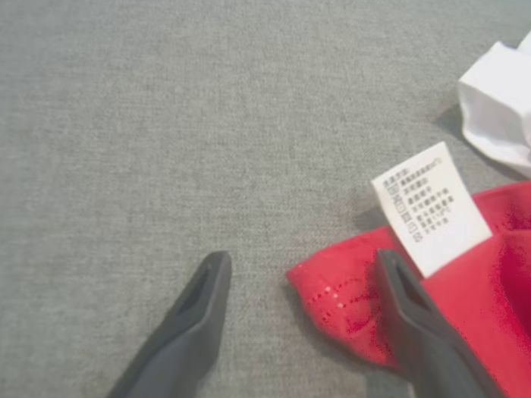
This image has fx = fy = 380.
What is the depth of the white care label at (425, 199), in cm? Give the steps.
Actual size ~ 3.1 cm
Edge pixels: (405, 160), (455, 258)
Size in the image = sqrt((455 - 405)**2 + (258 - 160)**2) = 110 px
Distance = focal length * actual size / size in the image = 380 * 3.1 / 110 = 10.7 cm
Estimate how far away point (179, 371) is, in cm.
6.9
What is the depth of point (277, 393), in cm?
9.3
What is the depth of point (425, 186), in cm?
10.8
